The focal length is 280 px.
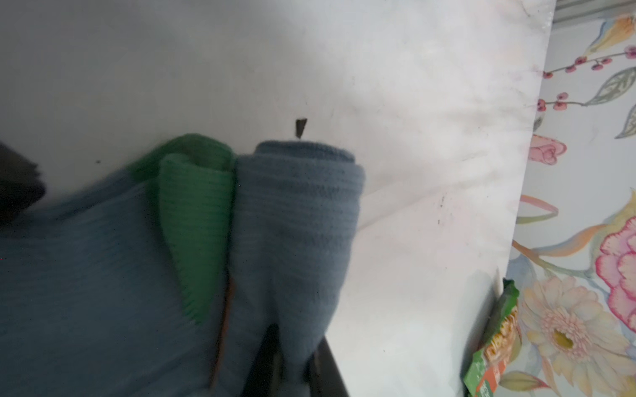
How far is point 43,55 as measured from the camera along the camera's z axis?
0.214ft

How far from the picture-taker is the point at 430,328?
26.7 cm

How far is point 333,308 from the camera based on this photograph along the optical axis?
82mm

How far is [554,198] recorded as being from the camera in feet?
1.63

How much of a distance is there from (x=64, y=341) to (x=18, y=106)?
0.06 meters

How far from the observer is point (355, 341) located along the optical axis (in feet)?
0.61

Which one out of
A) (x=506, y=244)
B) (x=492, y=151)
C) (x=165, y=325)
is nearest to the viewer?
(x=165, y=325)

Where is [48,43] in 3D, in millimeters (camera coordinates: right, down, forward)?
(-71, -38, 66)

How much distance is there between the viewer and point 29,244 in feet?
0.22

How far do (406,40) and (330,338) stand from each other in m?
0.18

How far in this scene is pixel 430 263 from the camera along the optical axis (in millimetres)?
252

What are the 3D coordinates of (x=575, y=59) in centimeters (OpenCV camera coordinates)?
(45.3, -23.2, 53.1)

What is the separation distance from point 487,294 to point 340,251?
0.38 meters

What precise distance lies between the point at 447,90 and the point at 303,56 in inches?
6.43

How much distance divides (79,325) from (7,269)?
23 millimetres

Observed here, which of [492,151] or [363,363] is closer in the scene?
[363,363]

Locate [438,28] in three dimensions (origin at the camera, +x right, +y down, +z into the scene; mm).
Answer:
(91, -122, 218)

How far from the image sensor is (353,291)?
17.7 centimetres

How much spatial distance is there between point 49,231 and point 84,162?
1.9 centimetres

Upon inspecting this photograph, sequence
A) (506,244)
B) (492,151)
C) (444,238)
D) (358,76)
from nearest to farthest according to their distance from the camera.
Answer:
(358,76), (444,238), (492,151), (506,244)

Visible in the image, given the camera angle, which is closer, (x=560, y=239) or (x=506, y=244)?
(x=506, y=244)

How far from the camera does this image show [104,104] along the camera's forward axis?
0.08 meters

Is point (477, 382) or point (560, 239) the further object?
point (560, 239)
